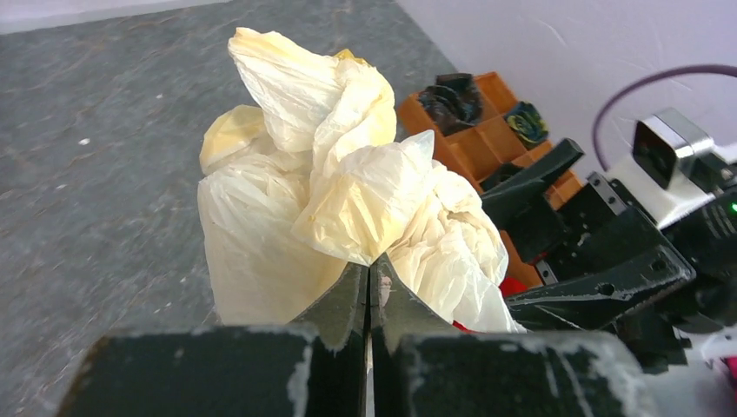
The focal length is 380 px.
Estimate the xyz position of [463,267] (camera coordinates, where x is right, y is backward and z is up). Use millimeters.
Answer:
(36, -153, -23)

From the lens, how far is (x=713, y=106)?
0.572 metres

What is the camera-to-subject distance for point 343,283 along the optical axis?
10.4 centimetres

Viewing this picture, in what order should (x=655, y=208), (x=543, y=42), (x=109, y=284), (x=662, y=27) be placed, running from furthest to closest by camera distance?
(x=543, y=42) → (x=662, y=27) → (x=109, y=284) → (x=655, y=208)

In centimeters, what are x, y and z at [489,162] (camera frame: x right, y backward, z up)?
(19.1, -62.3, 7.9)

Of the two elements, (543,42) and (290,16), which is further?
(543,42)

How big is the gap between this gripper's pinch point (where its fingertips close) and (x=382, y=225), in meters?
0.029

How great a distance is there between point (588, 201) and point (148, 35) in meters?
0.537

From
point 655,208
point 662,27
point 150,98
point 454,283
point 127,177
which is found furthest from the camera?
point 662,27

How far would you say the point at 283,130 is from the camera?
0.551ft

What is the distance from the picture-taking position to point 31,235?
33.0 cm

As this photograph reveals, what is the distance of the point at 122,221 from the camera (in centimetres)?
36.8

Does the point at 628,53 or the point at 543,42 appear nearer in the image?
the point at 628,53

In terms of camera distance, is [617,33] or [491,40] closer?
[617,33]

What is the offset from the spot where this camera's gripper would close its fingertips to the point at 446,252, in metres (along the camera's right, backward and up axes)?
(0.031, -0.004, 0.001)

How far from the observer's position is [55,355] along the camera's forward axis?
30.3cm

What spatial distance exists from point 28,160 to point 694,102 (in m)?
0.872

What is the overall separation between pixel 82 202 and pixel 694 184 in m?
0.505

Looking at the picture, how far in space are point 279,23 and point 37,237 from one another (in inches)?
17.29

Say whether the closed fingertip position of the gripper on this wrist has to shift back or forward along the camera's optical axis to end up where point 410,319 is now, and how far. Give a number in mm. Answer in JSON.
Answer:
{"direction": "back", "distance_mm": 70}

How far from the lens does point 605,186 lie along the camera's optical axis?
0.950 feet

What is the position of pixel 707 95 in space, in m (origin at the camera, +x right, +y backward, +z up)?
(0.511, -0.570, 0.175)

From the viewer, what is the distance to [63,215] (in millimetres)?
348

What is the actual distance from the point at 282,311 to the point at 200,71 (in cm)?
43.8

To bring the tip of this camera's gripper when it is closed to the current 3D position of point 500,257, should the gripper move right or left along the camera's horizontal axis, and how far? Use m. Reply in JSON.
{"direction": "right", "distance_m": 0.061}

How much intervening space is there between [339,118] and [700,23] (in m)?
0.659

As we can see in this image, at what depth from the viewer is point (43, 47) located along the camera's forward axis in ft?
1.335
